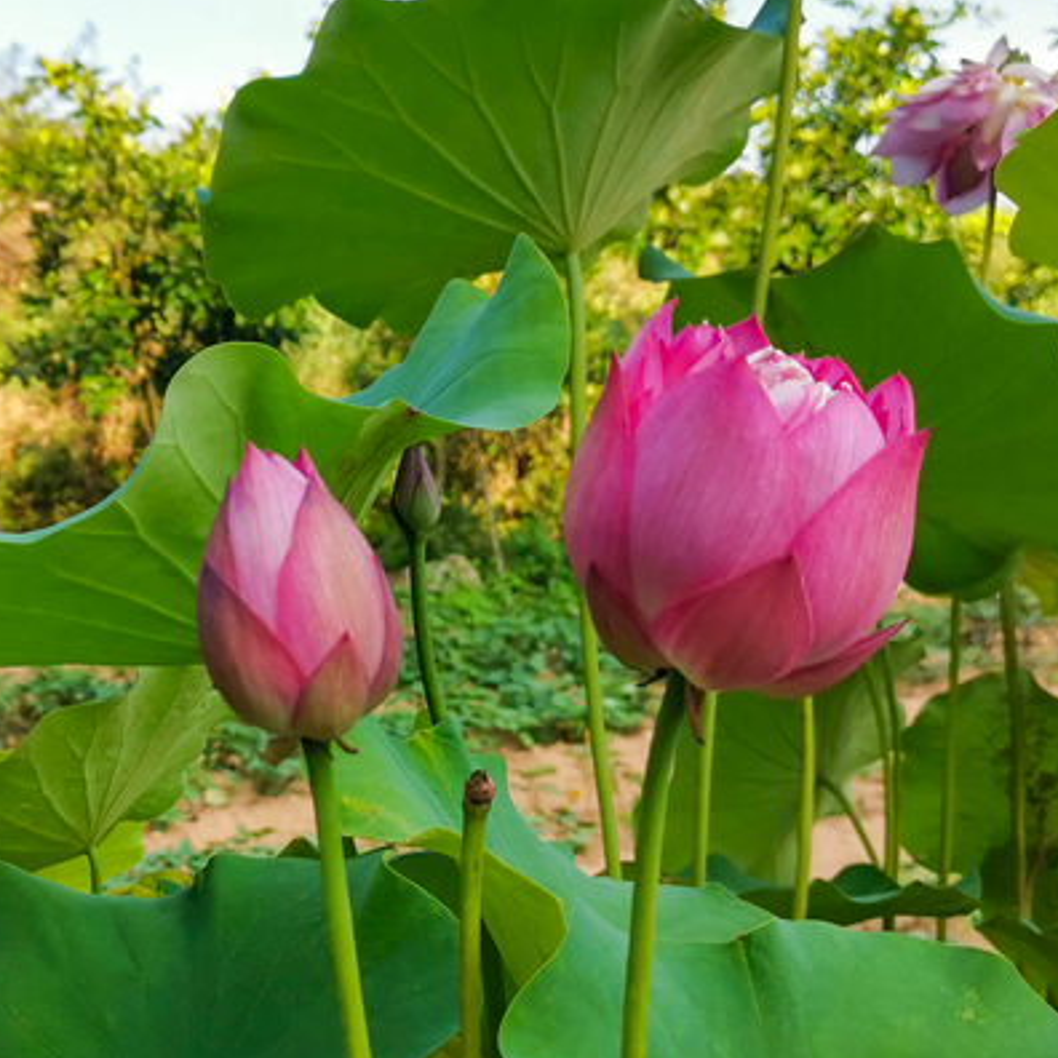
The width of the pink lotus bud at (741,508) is 4.5 inches.
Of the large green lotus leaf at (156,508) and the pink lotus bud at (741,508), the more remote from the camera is the large green lotus leaf.
